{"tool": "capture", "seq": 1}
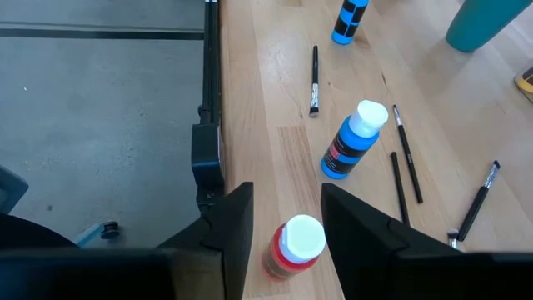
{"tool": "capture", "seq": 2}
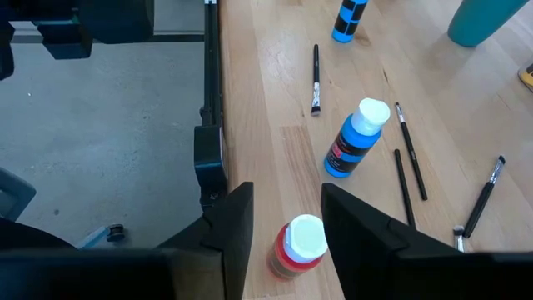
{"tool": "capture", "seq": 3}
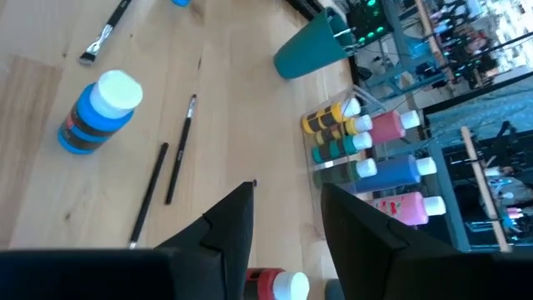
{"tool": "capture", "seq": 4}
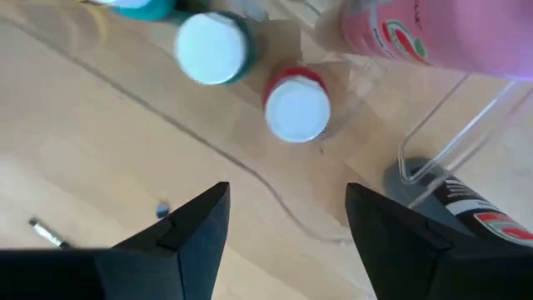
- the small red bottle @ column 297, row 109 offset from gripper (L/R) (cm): right 0.3
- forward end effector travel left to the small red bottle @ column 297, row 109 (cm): 1.5
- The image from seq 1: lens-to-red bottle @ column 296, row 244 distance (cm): 16.2
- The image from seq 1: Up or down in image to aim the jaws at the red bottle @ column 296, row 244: down
